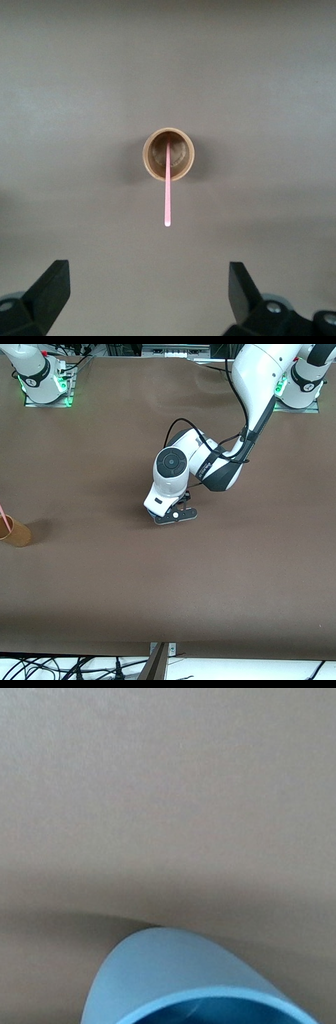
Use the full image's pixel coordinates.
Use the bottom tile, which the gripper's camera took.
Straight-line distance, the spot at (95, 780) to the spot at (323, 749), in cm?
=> 10.0 centimeters
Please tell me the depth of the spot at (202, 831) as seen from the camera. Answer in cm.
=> 21.9 centimeters
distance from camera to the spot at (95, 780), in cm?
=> 20.9 centimeters
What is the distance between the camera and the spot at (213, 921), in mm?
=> 227 millimeters
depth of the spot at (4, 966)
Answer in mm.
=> 217 millimeters
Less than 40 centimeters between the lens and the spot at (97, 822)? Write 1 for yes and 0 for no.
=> 1
